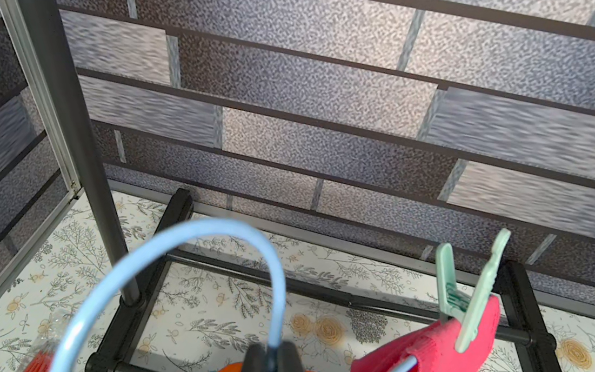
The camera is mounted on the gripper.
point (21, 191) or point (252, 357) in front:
point (252, 357)
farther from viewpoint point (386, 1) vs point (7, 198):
point (7, 198)
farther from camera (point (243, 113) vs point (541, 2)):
point (243, 113)
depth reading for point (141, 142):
23.8 inches
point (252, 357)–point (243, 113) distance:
18.5 inches
